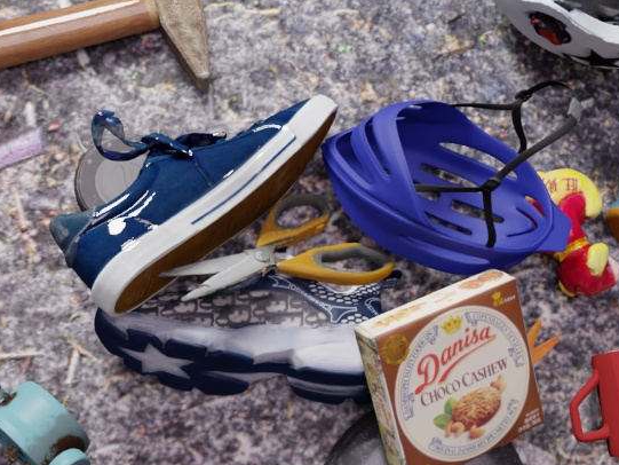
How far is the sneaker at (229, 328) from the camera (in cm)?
93.8
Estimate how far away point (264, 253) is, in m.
0.90
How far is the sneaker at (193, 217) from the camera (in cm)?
91.8
